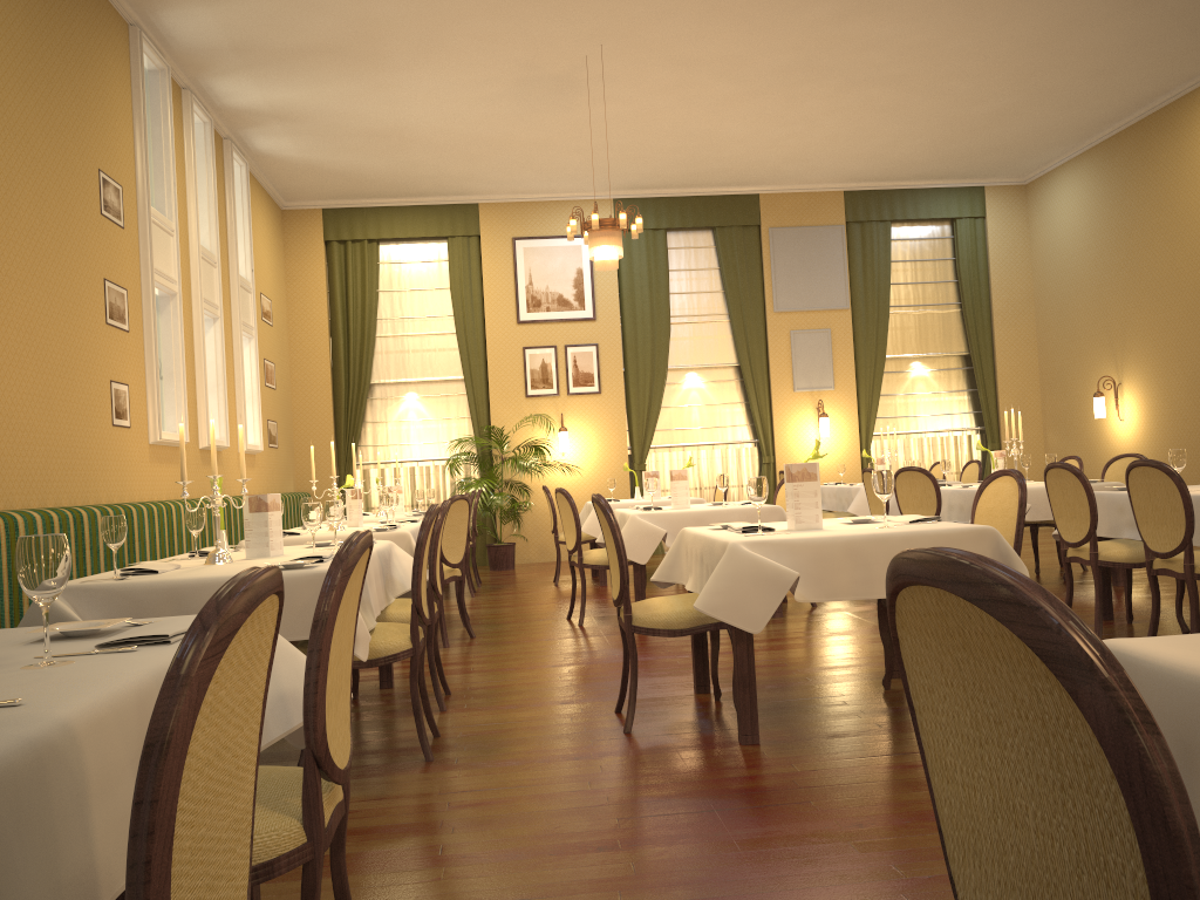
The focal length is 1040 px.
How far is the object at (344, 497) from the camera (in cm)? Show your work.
Opposite edges: (349, 474), (344, 523)
Physical size ≈ 33.8 cm
Size in pixels = √((349 - 344)² + (523 - 474)²) = 49 px
Depth = focal length · physical size / size in pixels = 1040 · 33.8 / 49 = 717.4 cm
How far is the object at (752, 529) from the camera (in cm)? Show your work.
Opposite edges: (728, 529), (775, 529)
Physical size ≈ 19.6 cm
Size in pixels = 775 - 728 = 47 px
Depth = focal length · physical size / size in pixels = 1040 · 19.6 / 47 = 433.7 cm
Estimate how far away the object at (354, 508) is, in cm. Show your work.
Opposite edges: (354, 488), (354, 527)
Physical size ≈ 28.3 cm
Size in pixels = 527 - 488 = 39 px
Depth = focal length · physical size / size in pixels = 1040 · 28.3 / 39 = 754.7 cm
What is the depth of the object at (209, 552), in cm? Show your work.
Opposite edges: (186, 553), (232, 553)
Physical size ≈ 22.1 cm
Size in pixels = 232 - 186 = 46 px
Depth = focal length · physical size / size in pixels = 1040 · 22.1 / 46 = 499.7 cm
